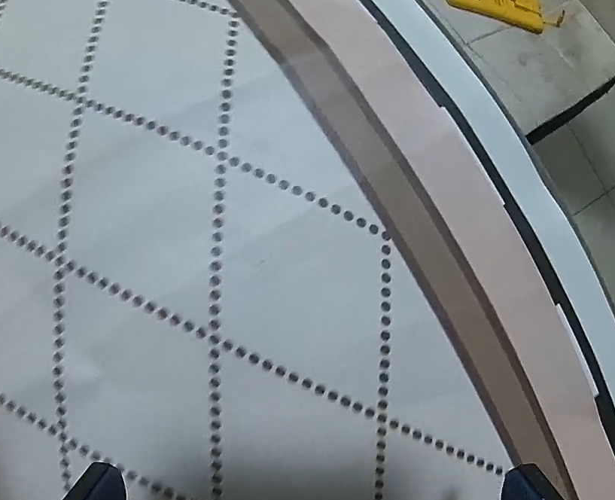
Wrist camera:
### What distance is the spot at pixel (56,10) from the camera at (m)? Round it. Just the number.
0.17

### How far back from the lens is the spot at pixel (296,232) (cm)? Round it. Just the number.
16

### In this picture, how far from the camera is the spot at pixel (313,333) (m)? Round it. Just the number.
0.16

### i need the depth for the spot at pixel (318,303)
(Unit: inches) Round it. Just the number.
6

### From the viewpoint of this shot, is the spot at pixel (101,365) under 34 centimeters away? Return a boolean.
true

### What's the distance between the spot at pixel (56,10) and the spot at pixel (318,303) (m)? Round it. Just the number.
0.18

